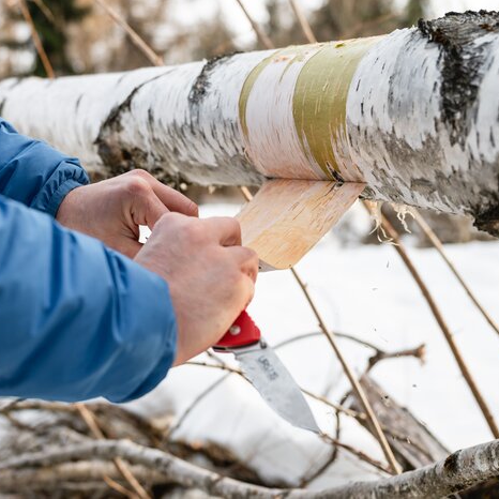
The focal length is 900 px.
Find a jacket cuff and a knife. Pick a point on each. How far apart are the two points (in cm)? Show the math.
Jacket cuff: pixel (146, 332), depth ≈ 61.1 cm
Knife: pixel (267, 373), depth ≈ 72.0 cm
Gap across the image ≈ 10.3 cm
Depth gap = 72.0 - 61.1 = 10.9 cm
Distance = √(gap across the image² + depth gap²) = √(10.3² + 10.9²) = 15.0 cm
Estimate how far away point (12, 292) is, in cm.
57.3
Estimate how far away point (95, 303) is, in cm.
59.8
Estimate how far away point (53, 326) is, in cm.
58.7
